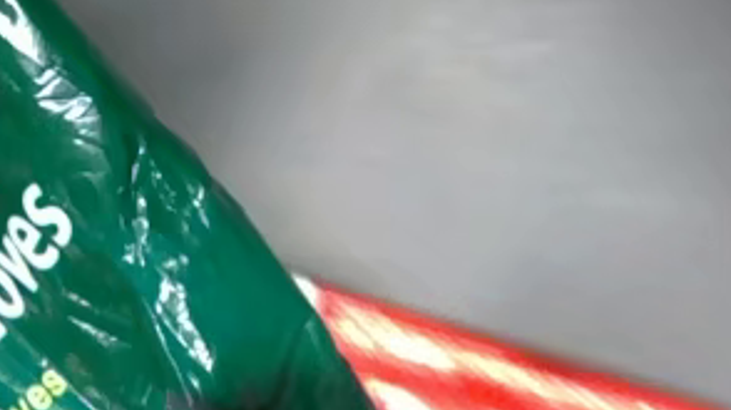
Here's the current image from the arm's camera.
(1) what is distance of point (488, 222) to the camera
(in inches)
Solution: 7.2 inches.
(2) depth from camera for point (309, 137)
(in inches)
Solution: 6.9 inches.
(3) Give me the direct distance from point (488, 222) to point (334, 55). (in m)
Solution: 0.049 metres.
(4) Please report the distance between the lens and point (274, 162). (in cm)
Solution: 17.7 centimetres.
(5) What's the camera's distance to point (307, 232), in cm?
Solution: 18.0 centimetres.
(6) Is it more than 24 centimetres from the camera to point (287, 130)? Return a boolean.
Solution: False
